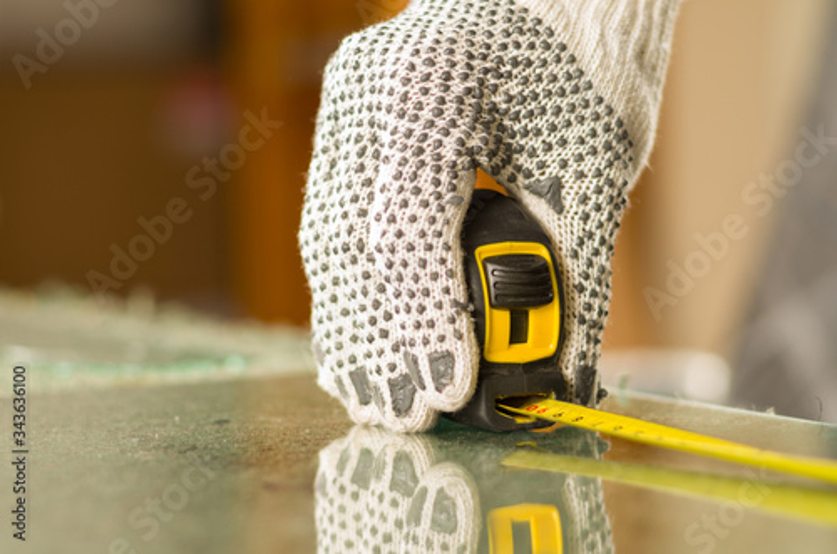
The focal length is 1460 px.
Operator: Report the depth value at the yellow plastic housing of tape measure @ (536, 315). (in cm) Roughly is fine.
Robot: The camera is 41 centimeters from the yellow plastic housing of tape measure @ (536, 315).
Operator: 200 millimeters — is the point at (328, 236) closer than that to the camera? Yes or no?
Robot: No.
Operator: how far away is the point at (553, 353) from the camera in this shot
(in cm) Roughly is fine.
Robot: Roughly 42 centimeters from the viewpoint.
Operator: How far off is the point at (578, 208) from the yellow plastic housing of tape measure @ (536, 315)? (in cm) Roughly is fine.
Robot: The distance is about 4 centimeters.
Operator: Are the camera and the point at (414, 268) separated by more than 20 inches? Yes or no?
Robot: No.
